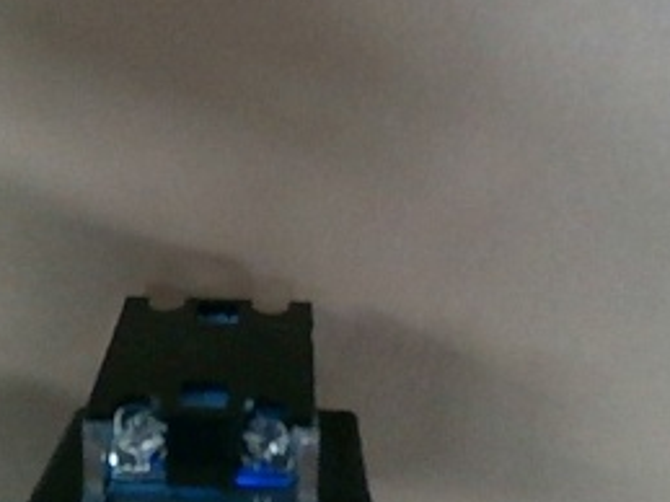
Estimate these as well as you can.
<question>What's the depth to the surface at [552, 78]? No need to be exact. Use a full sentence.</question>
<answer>The z-distance from the camera to the surface at [552, 78] is 0.15 metres.</answer>
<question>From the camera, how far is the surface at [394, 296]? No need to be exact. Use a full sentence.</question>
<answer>Looking through the camera, the surface at [394, 296] is about 0.17 metres away.</answer>
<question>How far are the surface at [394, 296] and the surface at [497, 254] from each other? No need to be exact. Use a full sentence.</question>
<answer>The distance from the surface at [394, 296] to the surface at [497, 254] is 0.02 metres.</answer>
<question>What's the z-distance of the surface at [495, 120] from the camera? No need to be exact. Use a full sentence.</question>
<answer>Along the camera's viewing axis, the surface at [495, 120] is 0.16 metres out.</answer>
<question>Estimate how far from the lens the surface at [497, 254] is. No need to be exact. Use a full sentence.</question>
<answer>The camera sees the surface at [497, 254] at a depth of 0.17 metres.</answer>
